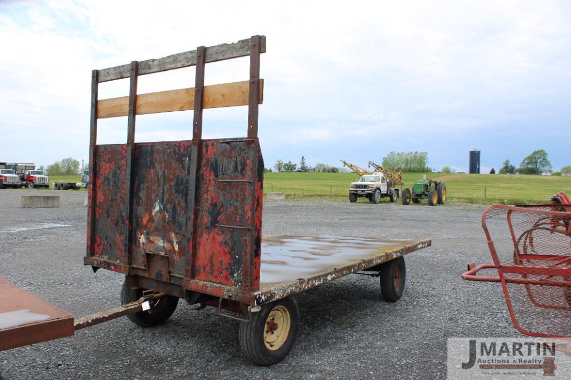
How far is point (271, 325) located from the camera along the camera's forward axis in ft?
12.3

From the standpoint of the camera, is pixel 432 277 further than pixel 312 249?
Yes

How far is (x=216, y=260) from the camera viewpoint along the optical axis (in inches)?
137

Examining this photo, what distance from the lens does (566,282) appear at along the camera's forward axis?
11.4 feet

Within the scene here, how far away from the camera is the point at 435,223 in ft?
54.0

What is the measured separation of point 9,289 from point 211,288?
1.36 meters

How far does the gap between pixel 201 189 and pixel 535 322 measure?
149 inches

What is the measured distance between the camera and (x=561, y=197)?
4781mm

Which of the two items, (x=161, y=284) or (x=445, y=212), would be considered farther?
(x=445, y=212)

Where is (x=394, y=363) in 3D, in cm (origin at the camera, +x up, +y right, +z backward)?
(-149, 94, -374)

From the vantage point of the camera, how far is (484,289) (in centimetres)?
636

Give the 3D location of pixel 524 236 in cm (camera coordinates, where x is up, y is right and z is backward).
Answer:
(-50, 253, -462)

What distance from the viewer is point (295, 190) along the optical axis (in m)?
47.2

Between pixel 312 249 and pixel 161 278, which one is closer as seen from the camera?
pixel 161 278

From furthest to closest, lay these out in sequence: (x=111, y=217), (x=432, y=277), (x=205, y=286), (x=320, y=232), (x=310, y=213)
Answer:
(x=310, y=213) > (x=320, y=232) > (x=432, y=277) > (x=111, y=217) > (x=205, y=286)

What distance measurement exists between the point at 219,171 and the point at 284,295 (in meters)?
1.12

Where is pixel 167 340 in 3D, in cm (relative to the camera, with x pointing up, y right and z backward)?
(-148, -116, -430)

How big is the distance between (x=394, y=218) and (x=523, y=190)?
126 ft

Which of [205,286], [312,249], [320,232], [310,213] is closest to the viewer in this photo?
[205,286]

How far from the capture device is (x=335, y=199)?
33.6 m

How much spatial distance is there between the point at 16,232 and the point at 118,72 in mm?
10071

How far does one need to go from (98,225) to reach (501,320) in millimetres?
4492

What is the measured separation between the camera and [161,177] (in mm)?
3910
